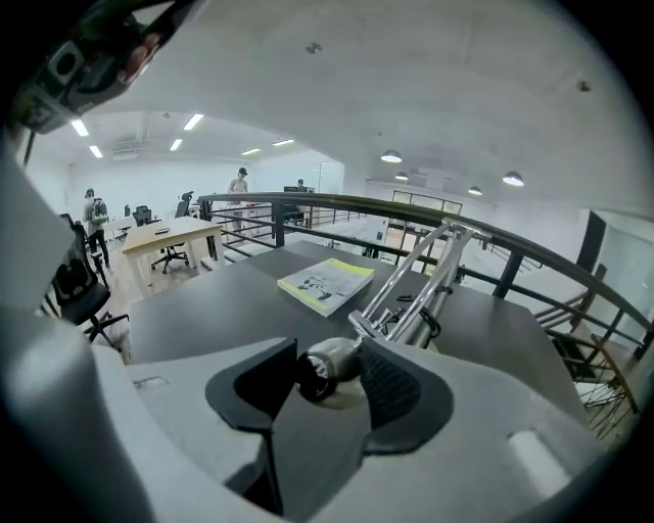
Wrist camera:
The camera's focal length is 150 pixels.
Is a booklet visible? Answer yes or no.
yes
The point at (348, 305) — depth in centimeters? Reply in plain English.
The distance between the lens and the point at (348, 305) is 40.9 cm.
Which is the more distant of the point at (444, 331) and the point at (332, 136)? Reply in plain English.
Comparing how far the point at (444, 331) and the point at (332, 136) are from the camera, the farther is the point at (332, 136).
